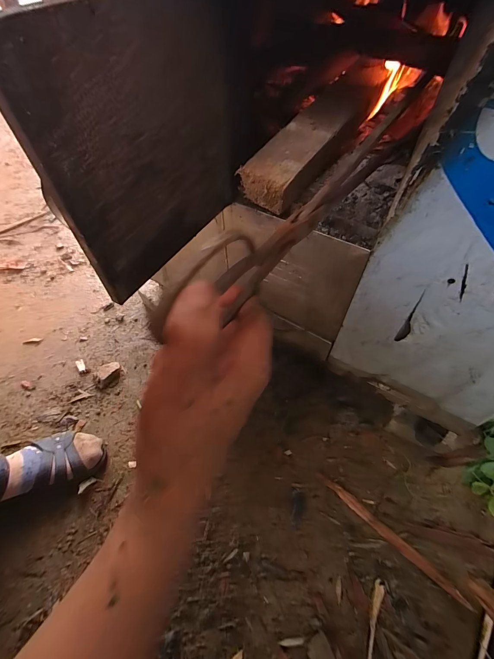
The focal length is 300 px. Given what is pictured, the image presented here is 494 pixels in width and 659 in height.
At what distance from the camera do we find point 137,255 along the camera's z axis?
28.1 centimetres

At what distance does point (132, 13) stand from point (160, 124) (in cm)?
6.3

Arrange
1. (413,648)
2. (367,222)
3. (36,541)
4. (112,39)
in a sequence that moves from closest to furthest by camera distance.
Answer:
(112,39), (367,222), (413,648), (36,541)

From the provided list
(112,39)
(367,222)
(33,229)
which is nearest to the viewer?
(112,39)

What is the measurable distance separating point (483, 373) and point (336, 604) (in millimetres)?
383

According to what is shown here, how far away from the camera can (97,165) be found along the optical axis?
20.9 cm

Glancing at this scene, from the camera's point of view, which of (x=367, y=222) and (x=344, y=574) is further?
(x=344, y=574)

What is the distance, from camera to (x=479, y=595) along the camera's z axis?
0.419 metres

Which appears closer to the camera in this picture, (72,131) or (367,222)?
(72,131)

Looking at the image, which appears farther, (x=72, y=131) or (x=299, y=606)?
(x=299, y=606)

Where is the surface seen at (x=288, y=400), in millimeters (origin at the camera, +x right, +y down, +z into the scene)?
(86, 146, 621)

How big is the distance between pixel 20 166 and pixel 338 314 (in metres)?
1.450

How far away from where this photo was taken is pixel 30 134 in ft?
0.561

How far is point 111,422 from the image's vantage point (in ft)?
1.965

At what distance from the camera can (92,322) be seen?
745 mm

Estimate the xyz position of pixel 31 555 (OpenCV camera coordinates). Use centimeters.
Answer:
(-33.9, 35.5, 47.6)

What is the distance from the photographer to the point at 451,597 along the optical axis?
0.431 metres

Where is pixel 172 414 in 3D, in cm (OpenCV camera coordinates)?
(-3.5, 3.9, 14.0)

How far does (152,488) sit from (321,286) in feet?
1.075

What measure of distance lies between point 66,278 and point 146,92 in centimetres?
75.3

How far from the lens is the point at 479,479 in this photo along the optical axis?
505 millimetres

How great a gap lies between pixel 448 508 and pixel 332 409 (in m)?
0.231

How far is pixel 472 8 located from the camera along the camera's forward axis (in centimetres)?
17.3
